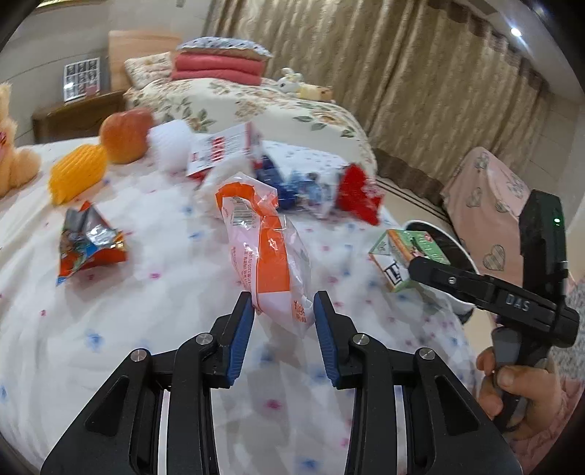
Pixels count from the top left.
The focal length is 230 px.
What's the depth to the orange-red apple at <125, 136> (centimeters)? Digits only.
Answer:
22.4
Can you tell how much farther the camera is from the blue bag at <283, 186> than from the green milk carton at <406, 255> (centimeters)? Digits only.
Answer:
8.1
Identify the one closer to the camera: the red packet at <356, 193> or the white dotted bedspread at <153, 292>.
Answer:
white dotted bedspread
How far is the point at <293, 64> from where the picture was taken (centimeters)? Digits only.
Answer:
157.2
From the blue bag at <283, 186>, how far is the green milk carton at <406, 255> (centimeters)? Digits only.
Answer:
14.5
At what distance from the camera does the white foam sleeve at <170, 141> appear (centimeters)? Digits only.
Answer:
23.6
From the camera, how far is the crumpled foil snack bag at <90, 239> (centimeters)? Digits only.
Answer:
12.4
